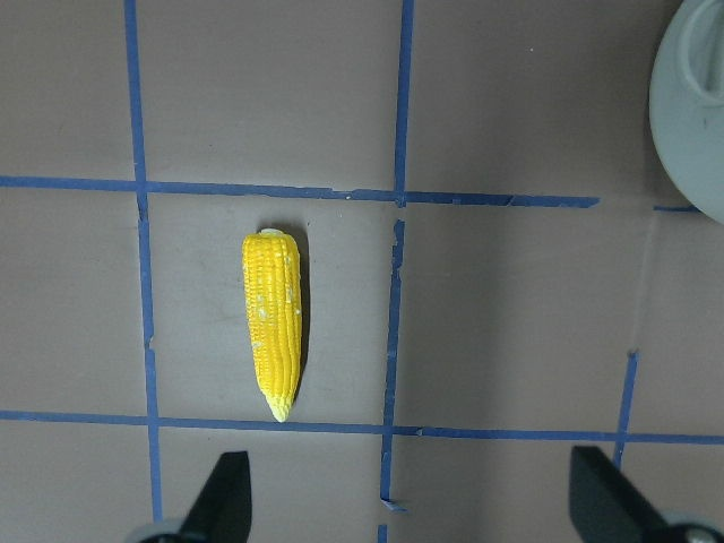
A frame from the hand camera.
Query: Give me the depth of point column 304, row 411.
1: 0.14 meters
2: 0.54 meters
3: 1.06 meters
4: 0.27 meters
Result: 2: 0.54 meters
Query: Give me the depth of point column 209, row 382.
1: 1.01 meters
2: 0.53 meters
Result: 2: 0.53 meters
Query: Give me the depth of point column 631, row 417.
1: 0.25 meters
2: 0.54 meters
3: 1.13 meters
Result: 2: 0.54 meters
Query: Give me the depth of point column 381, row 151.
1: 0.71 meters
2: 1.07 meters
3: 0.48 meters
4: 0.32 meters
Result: 3: 0.48 meters
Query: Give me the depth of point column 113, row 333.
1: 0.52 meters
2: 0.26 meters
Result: 1: 0.52 meters
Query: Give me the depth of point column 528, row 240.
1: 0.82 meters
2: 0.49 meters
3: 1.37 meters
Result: 2: 0.49 meters
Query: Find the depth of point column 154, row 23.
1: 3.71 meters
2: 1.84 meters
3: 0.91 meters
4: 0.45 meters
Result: 4: 0.45 meters
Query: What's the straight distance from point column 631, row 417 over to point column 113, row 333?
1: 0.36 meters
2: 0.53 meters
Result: 2: 0.53 meters
